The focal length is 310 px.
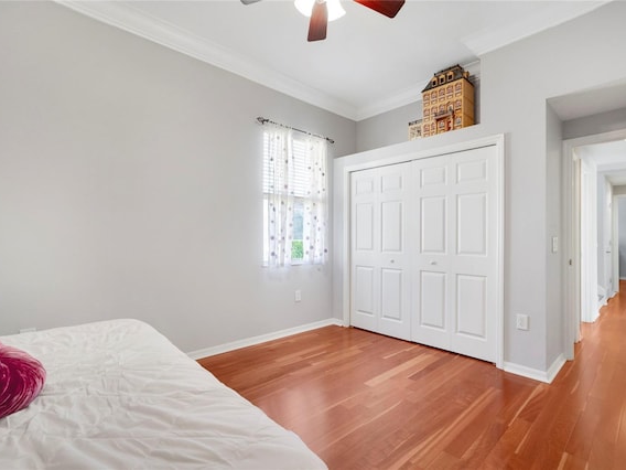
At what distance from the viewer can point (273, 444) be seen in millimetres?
717

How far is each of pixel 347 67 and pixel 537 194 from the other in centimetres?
221

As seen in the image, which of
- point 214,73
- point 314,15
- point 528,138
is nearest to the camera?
point 314,15

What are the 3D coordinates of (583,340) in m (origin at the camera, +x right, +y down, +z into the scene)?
(2.96, 1.15, 3.31)

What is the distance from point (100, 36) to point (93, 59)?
20cm

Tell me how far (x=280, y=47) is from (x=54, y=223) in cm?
241

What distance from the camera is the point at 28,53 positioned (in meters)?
2.17

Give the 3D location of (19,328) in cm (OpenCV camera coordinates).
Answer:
(-198, 63, 213)

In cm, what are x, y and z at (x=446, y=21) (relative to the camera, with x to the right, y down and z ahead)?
(112, -177, 254)

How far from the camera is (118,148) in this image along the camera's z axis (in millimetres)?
2512

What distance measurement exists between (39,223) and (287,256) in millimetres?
2121

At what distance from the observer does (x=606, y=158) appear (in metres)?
4.48

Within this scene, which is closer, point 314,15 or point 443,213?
point 314,15

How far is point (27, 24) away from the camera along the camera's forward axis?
2164 millimetres

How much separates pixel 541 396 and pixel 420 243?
161 cm

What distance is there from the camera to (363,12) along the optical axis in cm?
246

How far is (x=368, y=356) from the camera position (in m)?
2.94

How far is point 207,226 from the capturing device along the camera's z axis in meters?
2.99

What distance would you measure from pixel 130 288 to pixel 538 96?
3.67 meters

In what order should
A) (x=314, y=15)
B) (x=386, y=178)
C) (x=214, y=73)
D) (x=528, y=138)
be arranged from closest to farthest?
(x=314, y=15), (x=528, y=138), (x=214, y=73), (x=386, y=178)

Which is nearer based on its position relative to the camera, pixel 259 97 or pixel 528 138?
pixel 528 138

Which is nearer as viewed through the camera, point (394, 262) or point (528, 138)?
point (528, 138)

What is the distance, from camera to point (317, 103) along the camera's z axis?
153 inches
